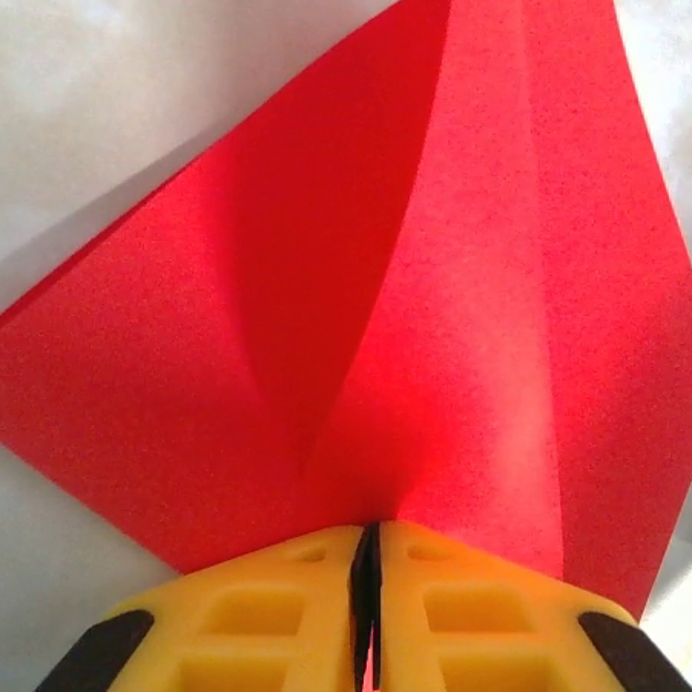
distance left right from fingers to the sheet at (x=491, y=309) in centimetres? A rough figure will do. right: 2 cm
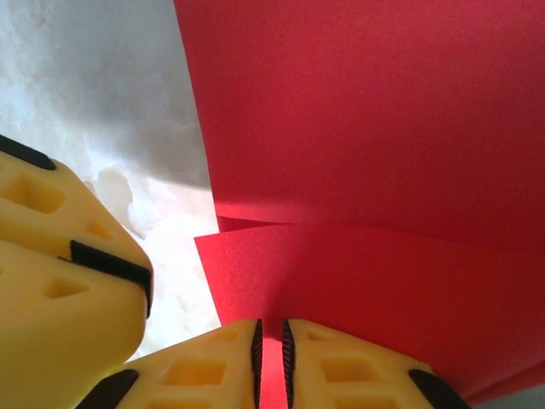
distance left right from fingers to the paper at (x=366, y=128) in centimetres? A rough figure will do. right: 2 cm
